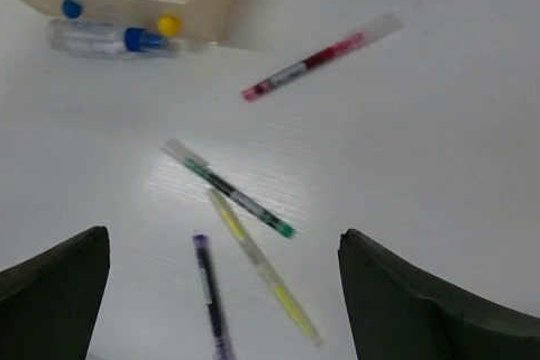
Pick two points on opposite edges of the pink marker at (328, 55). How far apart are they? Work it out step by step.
True size ≈ 14.2 cm
Edge pixels: (248, 100), (397, 18)
Size in the image = sqrt((397 - 248)^2 + (100 - 18)^2) = 170 px
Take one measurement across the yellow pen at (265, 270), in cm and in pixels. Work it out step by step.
True size ≈ 15.6 cm
Edge pixels: (209, 190), (318, 345)
Size in the image = sqrt((318 - 209)^2 + (345 - 190)^2) = 189 px
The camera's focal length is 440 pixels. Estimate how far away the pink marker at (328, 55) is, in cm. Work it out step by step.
Distance = focal length * true size / size in the image = 440 * 14.2 / 170 = 36.8 cm
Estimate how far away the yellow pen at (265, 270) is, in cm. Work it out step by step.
Distance = focal length * true size / size in the image = 440 * 15.6 / 189 = 36.3 cm
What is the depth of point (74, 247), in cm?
12.1
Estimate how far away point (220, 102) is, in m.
0.400
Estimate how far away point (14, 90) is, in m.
0.478
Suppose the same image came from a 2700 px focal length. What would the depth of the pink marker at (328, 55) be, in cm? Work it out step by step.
Distance = focal length * true size / size in the image = 2700 * 14.2 / 170 = 225.5 cm
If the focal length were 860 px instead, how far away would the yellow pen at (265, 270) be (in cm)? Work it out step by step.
Distance = focal length * true size / size in the image = 860 * 15.6 / 189 = 71.0 cm
